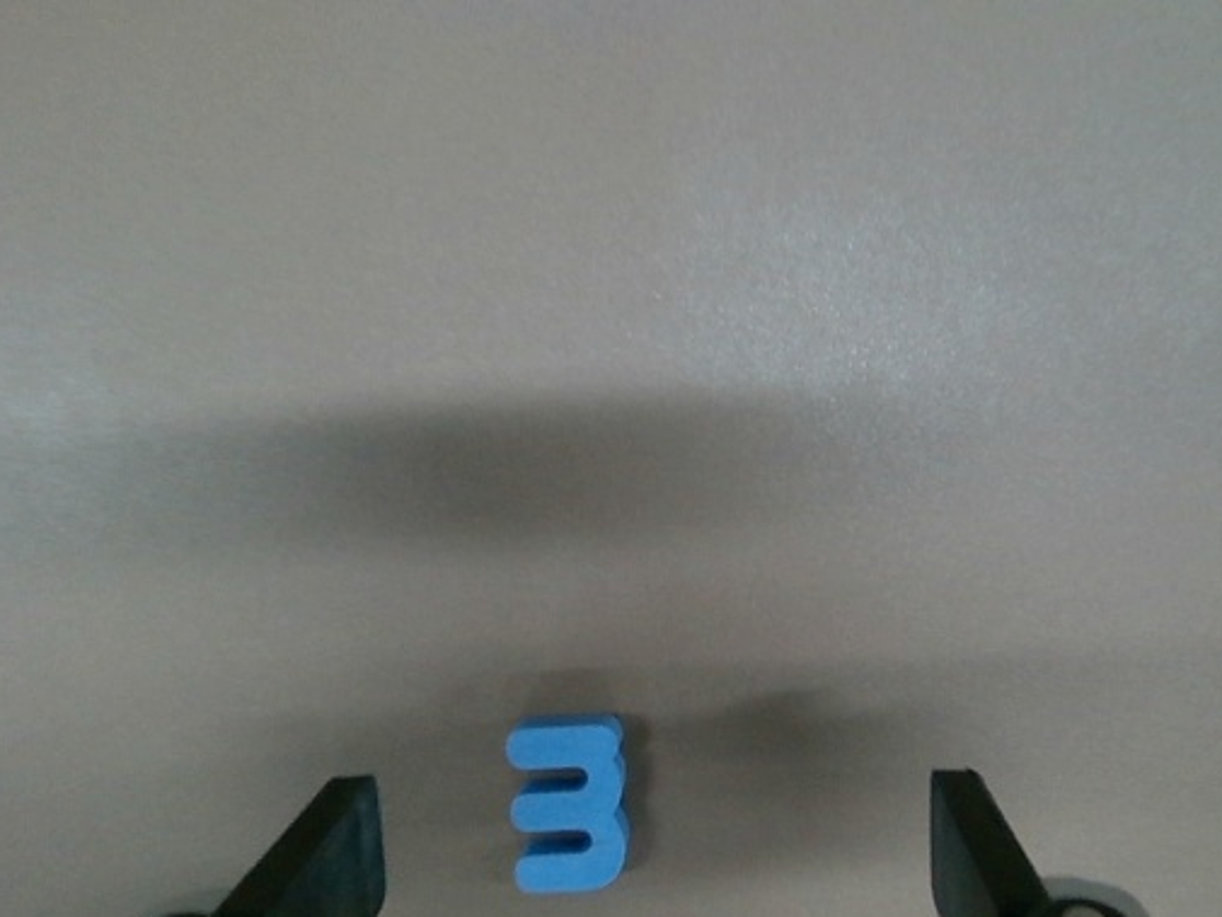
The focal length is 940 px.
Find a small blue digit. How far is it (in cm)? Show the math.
Pixel: (572, 814)
Edge pixels: (563, 718), (575, 892)
Span in pixels = √((575 − 563)² + (892 − 718)²) = 174 px
True span ≈ 3.8 cm
Distance = focal length × true span / span in pixels = 940 × 3.8 / 174 = 20.5 cm
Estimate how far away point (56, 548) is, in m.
0.20
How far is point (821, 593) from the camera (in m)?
0.20
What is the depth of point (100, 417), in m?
0.20
